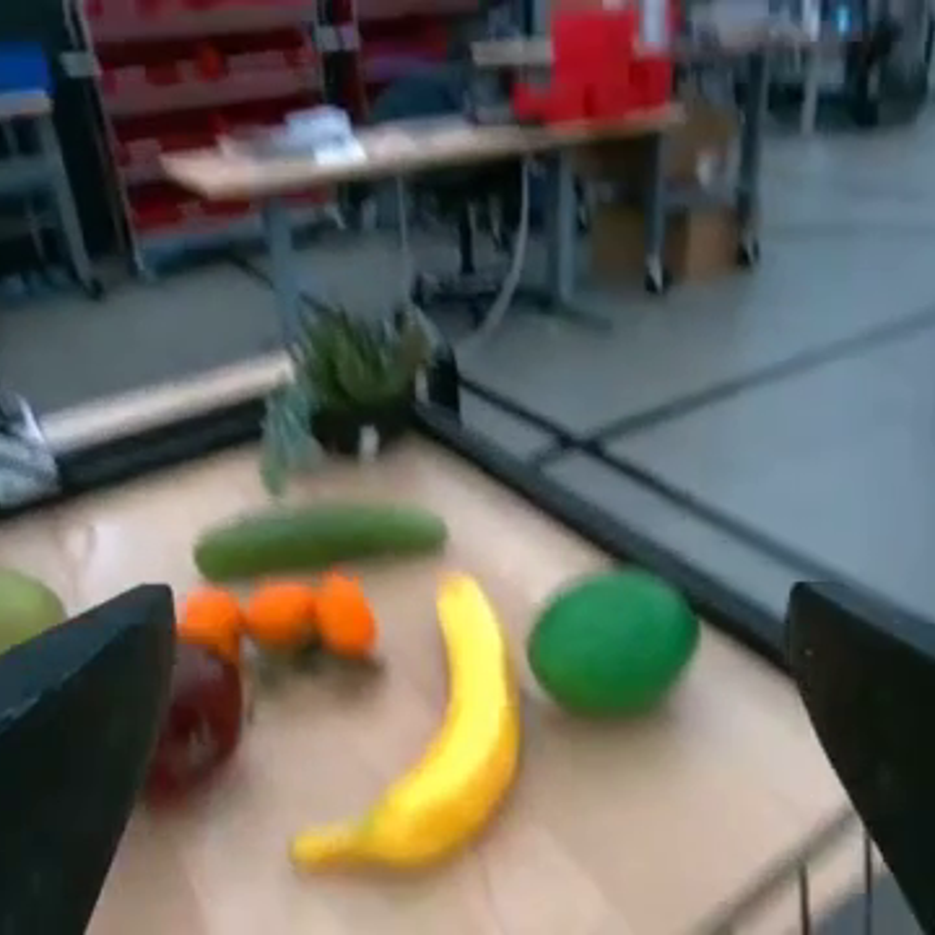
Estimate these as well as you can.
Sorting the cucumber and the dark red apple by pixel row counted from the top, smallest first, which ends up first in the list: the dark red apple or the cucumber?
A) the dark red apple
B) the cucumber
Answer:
B
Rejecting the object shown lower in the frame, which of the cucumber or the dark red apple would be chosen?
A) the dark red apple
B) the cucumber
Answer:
B
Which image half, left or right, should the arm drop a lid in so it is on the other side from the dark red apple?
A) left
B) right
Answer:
B
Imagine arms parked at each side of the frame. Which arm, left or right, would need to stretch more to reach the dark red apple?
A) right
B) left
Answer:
A
